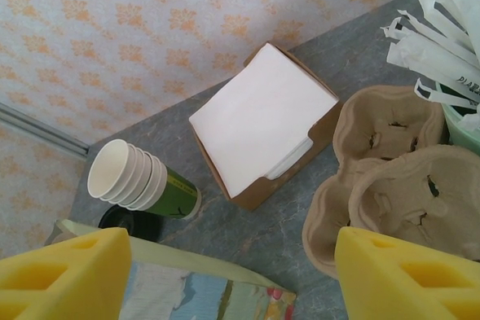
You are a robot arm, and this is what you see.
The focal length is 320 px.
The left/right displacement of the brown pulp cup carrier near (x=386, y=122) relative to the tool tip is 0.19 m to the right.
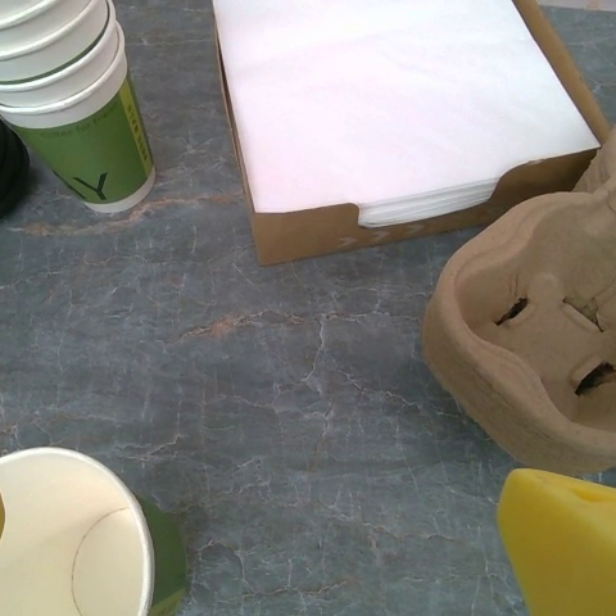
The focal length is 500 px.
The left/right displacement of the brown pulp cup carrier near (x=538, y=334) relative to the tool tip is 0.14 m to the right.
